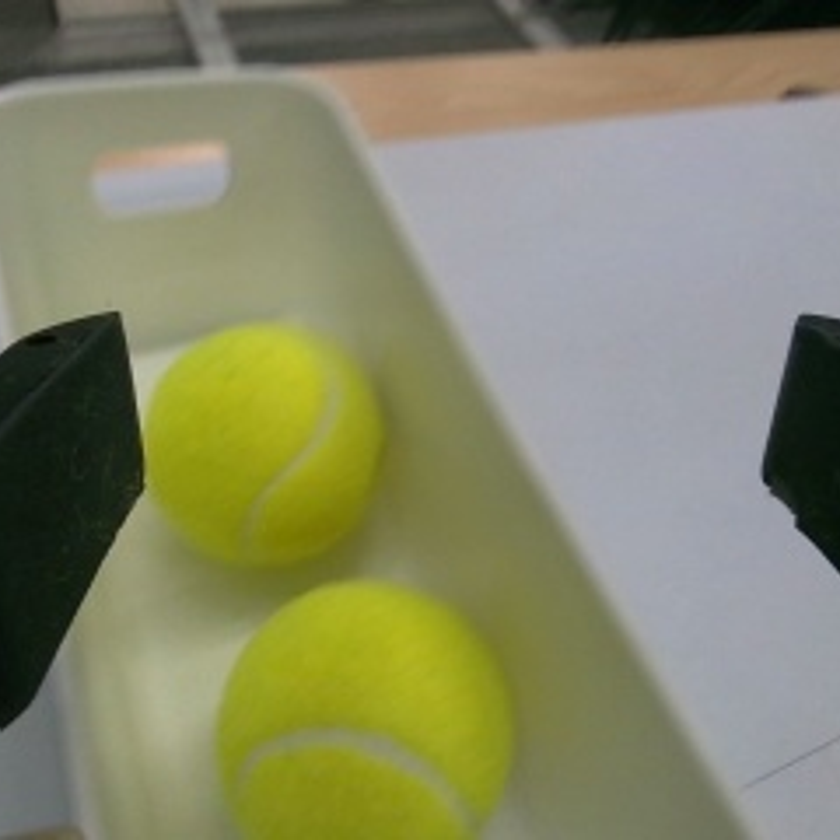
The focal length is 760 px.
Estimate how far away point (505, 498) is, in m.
0.16
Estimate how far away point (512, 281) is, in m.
0.32
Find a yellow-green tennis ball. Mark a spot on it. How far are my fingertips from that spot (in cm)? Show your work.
Where the fingertips would meet: pixel (439, 387), depth ≈ 10.8 cm
Yellow-green tennis ball: pixel (365, 715), depth ≈ 14.9 cm
Forward = object depth - fingertip depth = 14.9 - 10.8 = 4.1 cm
Right of the fingertips ≈ -1.3 cm
Down from the fingertips ≈ 6.3 cm
Straight-line distance = sqrt(forward^2 + right^2 + down^2) = sqrt(4.1^2 + (-1.3)^2 + 6.3^2) = 7.6 cm
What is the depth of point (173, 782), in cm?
19.2
